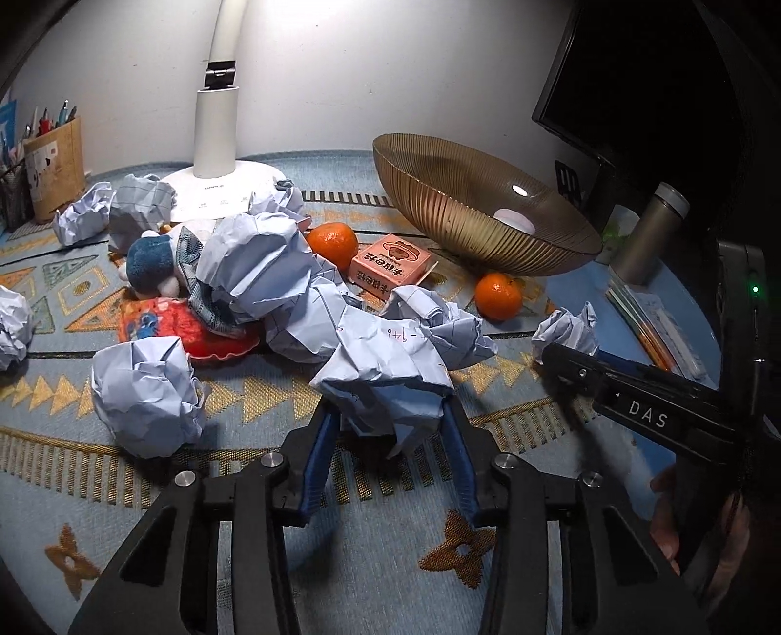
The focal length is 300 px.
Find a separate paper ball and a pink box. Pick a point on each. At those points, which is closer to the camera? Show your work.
Separate paper ball: pixel (146, 395), depth ~ 7.8 cm
Pink box: pixel (388, 266), depth ~ 20.7 cm
Compare the depths: 7.8 < 20.7
Closer to the camera: separate paper ball
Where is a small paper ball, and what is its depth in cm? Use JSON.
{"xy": [566, 332], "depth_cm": 18.1}
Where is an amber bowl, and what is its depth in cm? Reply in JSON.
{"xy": [439, 161], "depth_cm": 37.5}
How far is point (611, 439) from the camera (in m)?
0.172
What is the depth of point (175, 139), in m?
0.256
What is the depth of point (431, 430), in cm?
11.2
